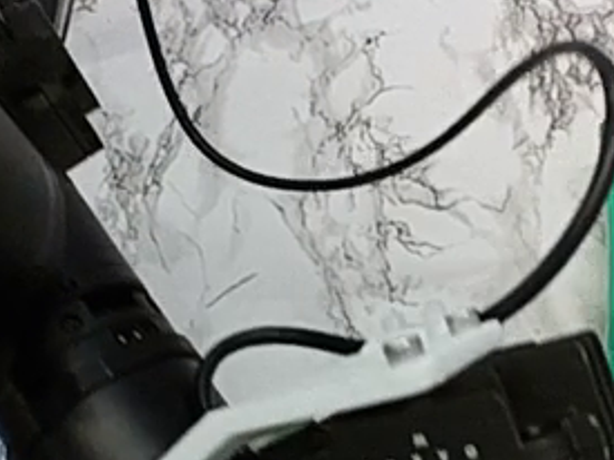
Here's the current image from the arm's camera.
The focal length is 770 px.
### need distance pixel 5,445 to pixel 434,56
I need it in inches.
13.1 inches

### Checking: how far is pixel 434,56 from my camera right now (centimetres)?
43.5 centimetres

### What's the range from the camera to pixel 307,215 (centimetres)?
38.4 centimetres

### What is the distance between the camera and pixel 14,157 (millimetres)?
144 millimetres

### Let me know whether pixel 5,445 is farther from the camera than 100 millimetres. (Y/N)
Y

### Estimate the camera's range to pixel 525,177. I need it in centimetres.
36.6 centimetres

